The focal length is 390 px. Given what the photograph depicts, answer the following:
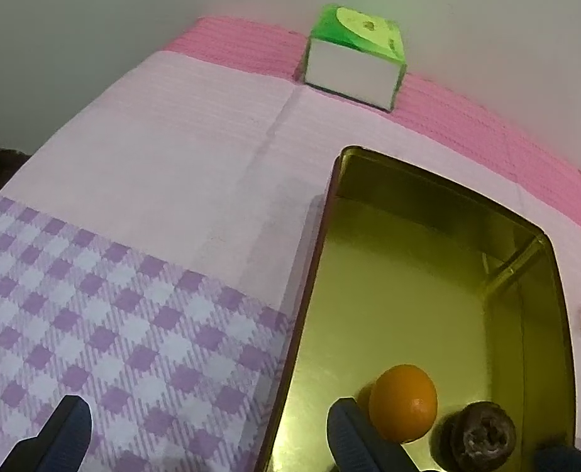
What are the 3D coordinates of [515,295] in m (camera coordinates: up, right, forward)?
(-0.037, 0.178, 0.263)

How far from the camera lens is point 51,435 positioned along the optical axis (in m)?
0.07

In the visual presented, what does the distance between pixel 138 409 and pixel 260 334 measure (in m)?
0.07

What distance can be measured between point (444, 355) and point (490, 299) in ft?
0.23

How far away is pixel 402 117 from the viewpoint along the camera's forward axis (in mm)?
378

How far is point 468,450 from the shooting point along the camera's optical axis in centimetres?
16.5

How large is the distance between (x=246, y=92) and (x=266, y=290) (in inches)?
8.33

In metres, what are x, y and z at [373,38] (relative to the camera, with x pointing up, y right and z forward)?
(0.198, 0.091, 0.347)

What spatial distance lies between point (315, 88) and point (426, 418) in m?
0.32

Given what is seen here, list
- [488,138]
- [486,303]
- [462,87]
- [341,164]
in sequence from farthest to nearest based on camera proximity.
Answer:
[462,87] > [488,138] > [486,303] > [341,164]

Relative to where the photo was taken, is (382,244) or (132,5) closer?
(382,244)

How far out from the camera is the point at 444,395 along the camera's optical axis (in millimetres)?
202

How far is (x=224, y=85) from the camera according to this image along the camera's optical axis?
0.35 metres

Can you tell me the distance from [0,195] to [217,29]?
1.109ft

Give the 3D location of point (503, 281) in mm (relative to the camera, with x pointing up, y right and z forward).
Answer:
(-27, 169, 268)

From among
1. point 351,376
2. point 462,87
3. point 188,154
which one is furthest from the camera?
point 462,87

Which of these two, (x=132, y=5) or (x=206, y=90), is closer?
(x=206, y=90)

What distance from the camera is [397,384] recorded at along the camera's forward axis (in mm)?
170

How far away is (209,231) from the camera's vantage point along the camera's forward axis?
0.774ft

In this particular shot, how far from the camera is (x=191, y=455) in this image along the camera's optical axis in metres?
0.15

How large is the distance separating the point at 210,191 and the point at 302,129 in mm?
110

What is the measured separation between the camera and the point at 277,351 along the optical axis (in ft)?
0.65

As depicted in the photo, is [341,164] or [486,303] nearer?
[341,164]
